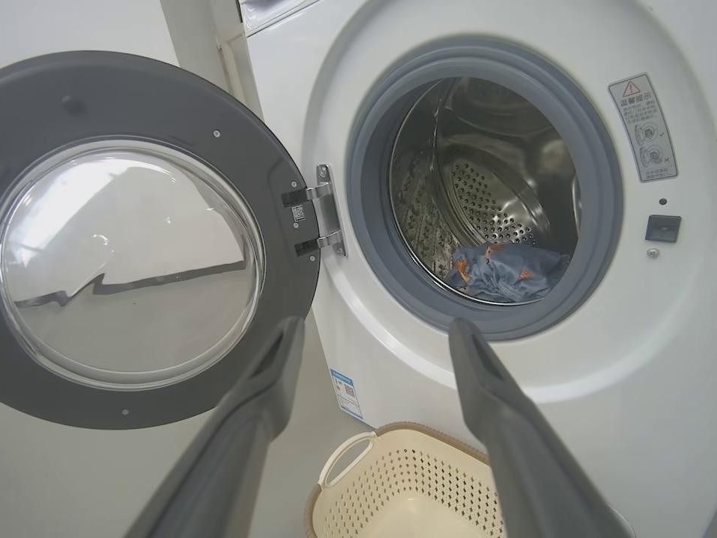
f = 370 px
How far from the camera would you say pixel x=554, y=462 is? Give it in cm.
Its depth is about 6.0cm.
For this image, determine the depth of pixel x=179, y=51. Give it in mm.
Roughly 1536mm from the viewpoint.
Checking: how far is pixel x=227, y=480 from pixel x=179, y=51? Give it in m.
1.871m
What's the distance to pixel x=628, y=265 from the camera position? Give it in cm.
Maybe 32.2cm.
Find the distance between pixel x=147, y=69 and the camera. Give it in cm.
It's roughly 41.3cm from the lens.
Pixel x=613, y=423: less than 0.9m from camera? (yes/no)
yes
